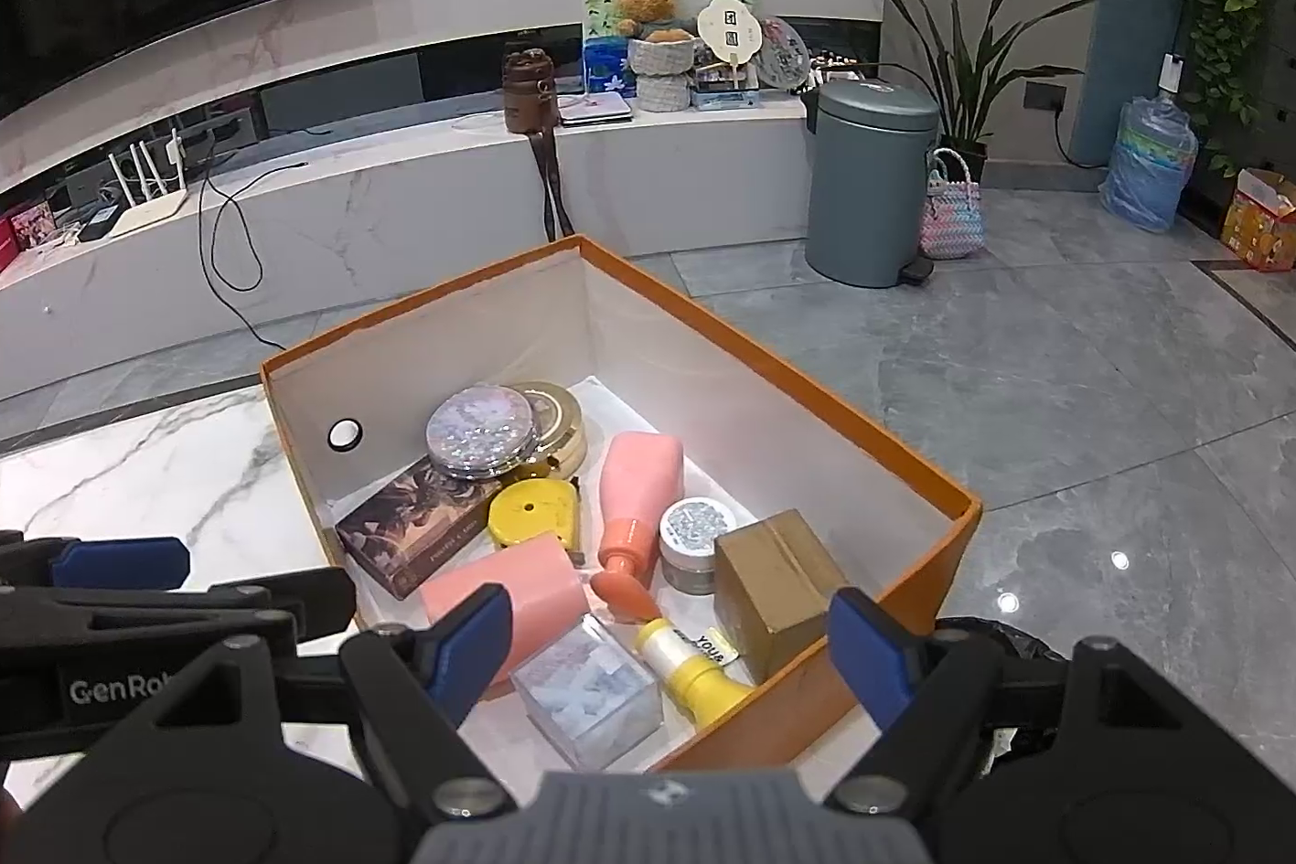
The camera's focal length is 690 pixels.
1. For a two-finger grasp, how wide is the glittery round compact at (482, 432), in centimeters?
The glittery round compact at (482, 432): about 6.6 centimeters.
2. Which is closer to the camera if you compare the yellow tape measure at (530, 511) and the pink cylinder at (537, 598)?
The pink cylinder is nearer the lens.
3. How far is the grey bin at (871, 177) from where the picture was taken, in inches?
Around 48.4 inches.
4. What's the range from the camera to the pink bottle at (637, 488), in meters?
Its depth is about 0.362 meters.
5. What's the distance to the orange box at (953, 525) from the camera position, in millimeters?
Its depth is about 264 millimeters.
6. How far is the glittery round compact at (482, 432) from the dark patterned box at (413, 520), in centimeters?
Straight line: 6.7 centimeters.
